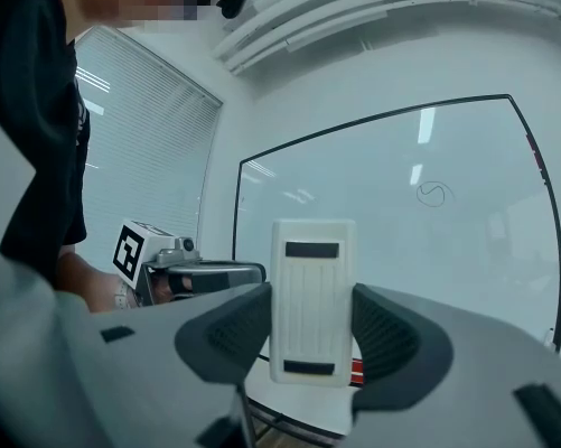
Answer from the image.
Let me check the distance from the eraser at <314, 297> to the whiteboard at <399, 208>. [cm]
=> about 44cm
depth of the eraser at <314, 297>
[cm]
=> about 11cm
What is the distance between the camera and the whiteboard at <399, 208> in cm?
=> about 41cm
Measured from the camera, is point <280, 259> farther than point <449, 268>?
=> no
